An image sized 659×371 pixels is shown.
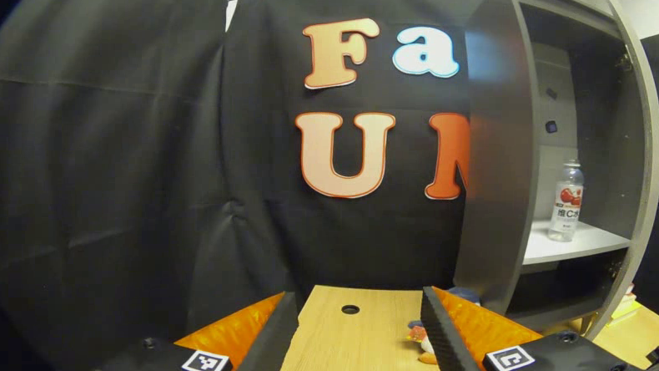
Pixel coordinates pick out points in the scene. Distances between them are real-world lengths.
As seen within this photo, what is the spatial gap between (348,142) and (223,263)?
2.124 feet

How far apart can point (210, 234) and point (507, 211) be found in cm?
86.4

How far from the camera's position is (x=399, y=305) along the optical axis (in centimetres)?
79.7

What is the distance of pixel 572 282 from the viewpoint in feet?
1.641

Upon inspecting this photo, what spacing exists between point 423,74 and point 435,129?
23.1 cm

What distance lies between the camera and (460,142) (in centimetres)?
79.6

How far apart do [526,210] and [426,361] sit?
0.462 meters

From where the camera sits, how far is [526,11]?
348 millimetres

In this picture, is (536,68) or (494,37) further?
(536,68)

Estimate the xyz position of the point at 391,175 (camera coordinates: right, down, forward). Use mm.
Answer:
(205, -36, 877)

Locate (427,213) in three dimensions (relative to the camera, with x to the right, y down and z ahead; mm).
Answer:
(328, 110, 865)

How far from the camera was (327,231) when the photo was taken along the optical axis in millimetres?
963

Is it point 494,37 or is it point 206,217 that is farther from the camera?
point 206,217

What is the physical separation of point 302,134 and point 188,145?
39.7 cm

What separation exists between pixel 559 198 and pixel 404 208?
0.520 metres

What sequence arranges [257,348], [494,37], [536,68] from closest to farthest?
[257,348] < [494,37] < [536,68]

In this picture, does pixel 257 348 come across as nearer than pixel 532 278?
Yes

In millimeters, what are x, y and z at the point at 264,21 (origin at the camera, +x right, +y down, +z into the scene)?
(-297, -761, 901)

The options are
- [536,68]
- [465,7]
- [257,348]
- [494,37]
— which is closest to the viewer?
[257,348]

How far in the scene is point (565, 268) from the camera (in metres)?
0.565

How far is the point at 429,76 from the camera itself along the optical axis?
0.819 m

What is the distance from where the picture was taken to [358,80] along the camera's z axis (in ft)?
2.865

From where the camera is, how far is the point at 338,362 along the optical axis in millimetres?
519
